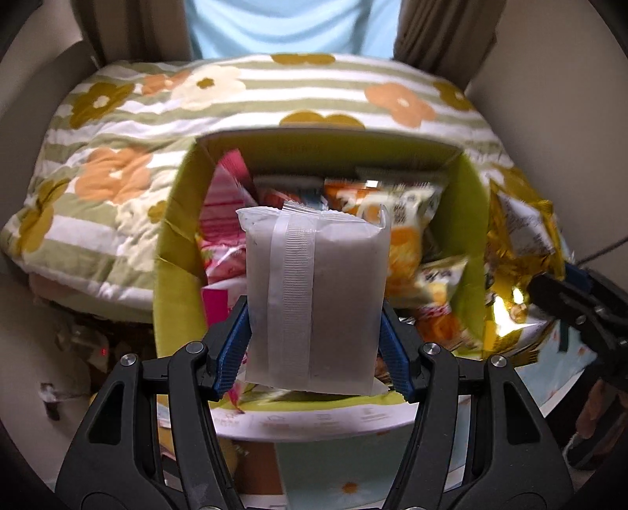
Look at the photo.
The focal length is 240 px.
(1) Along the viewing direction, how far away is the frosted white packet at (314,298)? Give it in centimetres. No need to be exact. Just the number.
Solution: 10
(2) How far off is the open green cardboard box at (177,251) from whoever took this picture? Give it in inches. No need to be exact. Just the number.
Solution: 7
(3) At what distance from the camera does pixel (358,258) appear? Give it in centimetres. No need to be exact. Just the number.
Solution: 10
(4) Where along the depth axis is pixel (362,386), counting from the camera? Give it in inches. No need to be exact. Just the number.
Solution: 4
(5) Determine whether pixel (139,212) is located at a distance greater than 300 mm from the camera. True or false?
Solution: True.
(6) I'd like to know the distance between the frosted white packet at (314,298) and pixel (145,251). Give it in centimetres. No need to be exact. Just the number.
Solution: 48
